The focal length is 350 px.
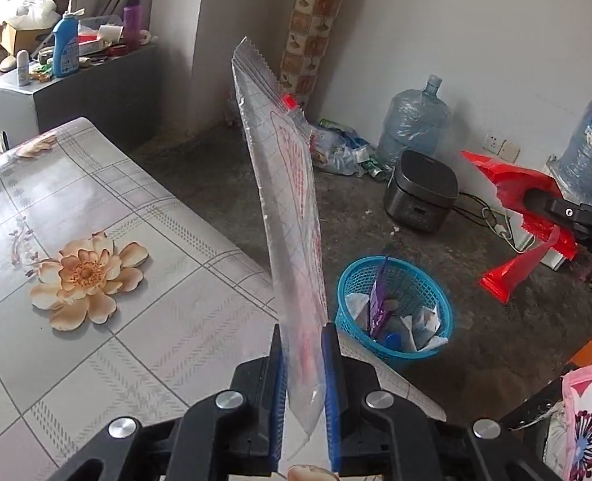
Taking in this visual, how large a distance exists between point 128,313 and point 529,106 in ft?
5.369

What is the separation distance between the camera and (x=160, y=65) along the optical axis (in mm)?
1209

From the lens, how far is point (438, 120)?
1.256 metres

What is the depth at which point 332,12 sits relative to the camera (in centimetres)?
125.1

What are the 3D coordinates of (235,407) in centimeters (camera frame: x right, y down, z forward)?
(-1.4, 3.8, 7.1)

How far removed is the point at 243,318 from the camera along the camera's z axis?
26.2 cm

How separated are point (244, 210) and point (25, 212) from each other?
2.745 feet

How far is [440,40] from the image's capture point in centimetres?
123.5

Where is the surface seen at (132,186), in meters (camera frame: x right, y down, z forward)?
(-0.181, -0.060, 0.351)

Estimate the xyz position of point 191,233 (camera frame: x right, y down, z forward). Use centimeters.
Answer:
(-9.9, -0.7, 31.9)

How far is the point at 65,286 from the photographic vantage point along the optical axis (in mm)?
240

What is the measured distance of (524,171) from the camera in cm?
19.5

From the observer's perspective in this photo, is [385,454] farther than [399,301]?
No

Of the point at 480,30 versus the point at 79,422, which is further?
the point at 480,30

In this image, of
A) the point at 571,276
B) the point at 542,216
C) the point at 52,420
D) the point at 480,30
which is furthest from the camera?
the point at 571,276

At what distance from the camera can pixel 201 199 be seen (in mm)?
1105

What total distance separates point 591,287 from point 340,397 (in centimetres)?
189.1

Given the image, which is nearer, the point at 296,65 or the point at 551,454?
the point at 551,454

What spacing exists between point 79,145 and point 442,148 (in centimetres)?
152.2

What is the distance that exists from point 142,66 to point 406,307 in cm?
116.9

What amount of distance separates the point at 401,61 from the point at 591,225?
4.871 ft

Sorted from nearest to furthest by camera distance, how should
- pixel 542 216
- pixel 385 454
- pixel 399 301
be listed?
pixel 385 454 → pixel 542 216 → pixel 399 301

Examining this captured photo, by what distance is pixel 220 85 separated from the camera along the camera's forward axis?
4.497 feet
